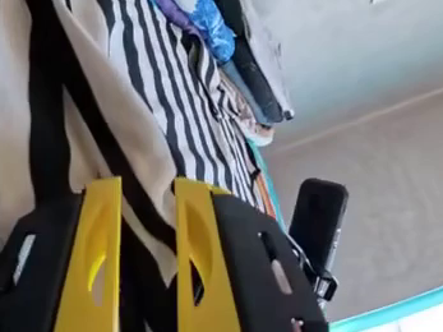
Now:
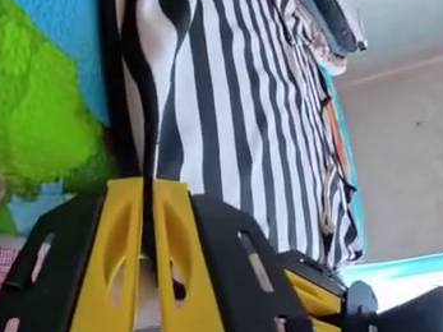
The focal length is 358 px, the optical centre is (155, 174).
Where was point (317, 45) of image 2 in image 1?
[243, 117]
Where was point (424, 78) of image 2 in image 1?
[349, 140]
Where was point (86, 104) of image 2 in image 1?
out of view
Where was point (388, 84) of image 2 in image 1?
[314, 150]
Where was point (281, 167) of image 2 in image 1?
hidden
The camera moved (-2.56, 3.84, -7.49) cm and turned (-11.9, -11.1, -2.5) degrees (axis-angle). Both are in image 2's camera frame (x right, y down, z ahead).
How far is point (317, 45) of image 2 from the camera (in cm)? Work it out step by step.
Match in image 1: (243, 117)
Lens distortion: too large to triangulate
Estimated depth ≈ 121.4 cm
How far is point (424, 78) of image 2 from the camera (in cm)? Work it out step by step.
Match in image 1: (349, 140)
Lens distortion: too large to triangulate
Estimated depth ≈ 220.1 cm
